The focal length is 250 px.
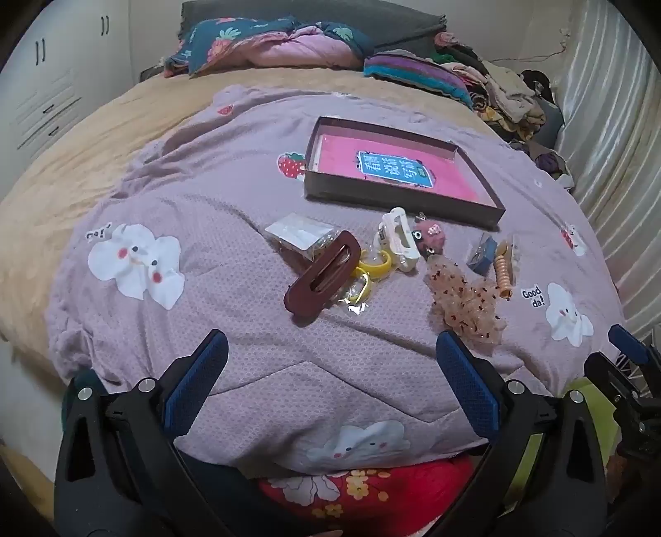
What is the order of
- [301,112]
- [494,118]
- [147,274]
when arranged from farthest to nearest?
[494,118]
[301,112]
[147,274]

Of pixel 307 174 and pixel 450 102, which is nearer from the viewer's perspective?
pixel 307 174

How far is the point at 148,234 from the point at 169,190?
0.287ft

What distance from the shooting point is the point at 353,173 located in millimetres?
369

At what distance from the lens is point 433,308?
0.241 meters

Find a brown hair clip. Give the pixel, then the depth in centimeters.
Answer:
[324,275], 22.6 centimeters

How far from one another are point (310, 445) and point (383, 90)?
3.622 ft

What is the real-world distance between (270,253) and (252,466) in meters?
0.220

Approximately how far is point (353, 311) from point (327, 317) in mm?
25

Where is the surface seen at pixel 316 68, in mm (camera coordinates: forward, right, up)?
(1035, -70, 1006)

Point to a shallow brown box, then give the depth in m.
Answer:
(396, 200), 0.316 m

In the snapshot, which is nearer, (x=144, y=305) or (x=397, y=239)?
(x=144, y=305)

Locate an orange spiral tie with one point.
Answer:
(503, 277)

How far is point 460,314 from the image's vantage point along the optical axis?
21.0 centimetres

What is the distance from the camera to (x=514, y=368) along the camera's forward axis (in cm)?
21.4

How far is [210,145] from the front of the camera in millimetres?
368

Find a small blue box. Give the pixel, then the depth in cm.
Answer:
[483, 256], 26.6 cm

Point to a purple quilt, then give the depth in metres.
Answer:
(231,198), 0.298 metres

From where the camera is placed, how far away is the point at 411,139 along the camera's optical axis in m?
0.459

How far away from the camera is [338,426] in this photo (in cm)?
18.4

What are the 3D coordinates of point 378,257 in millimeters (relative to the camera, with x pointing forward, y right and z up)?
(273, 52, 6)

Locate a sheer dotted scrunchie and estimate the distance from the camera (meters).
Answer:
(467, 306), 0.221 meters

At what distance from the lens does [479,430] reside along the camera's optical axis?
6.0 centimetres
